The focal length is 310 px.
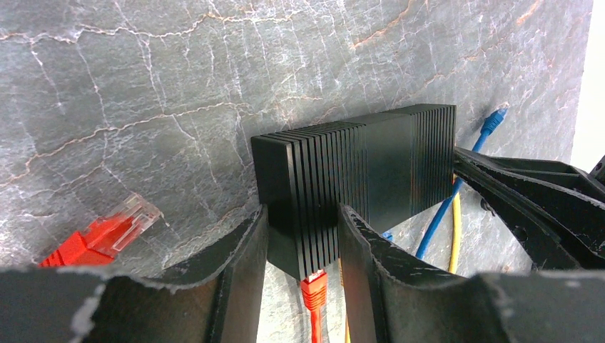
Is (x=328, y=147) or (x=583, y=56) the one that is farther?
(x=583, y=56)

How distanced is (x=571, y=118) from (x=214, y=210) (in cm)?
60.1

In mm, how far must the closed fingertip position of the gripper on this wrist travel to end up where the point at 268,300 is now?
58

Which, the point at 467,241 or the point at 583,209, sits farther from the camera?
the point at 467,241

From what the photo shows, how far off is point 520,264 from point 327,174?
1.521ft

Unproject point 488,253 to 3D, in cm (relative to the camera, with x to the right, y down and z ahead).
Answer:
(21.6, 9.6, 36.7)

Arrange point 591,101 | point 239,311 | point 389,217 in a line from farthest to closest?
point 591,101 > point 389,217 > point 239,311

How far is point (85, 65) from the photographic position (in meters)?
0.102

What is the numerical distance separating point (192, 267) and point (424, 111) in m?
0.162

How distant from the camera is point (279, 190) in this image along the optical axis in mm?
138

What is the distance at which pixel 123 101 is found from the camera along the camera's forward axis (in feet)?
0.363

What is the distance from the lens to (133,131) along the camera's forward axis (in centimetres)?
11.4

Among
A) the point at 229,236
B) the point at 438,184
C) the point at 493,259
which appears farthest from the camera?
the point at 493,259

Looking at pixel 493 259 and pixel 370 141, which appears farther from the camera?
pixel 493 259

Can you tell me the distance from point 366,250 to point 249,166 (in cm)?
7.7

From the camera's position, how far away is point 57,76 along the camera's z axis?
0.322 ft

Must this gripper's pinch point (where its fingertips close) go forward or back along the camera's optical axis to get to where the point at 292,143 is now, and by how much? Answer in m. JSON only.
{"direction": "back", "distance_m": 0.020}

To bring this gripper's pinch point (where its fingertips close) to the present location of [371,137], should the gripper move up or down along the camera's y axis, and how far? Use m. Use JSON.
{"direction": "up", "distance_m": 0.037}

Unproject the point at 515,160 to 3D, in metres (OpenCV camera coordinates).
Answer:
(0.157, -0.009, 0.231)

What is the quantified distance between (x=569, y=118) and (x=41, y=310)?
65.3 cm

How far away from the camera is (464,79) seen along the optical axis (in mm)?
261

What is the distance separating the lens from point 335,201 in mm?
151

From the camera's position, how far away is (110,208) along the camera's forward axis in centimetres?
11.4

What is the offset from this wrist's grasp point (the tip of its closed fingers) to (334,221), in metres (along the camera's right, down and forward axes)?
(0.015, 0.006, 0.003)

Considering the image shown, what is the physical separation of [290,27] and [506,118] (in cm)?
29.1

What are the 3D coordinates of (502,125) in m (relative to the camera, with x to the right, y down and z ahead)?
(0.209, -0.051, 0.328)

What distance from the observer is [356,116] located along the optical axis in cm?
18.5
